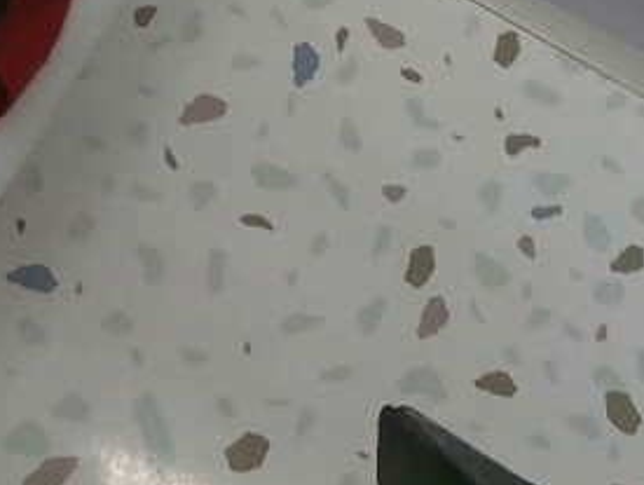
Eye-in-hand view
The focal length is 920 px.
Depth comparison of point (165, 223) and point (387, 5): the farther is point (387, 5).
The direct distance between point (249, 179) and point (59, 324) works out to 10.2 centimetres.
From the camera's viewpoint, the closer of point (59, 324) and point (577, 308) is point (59, 324).
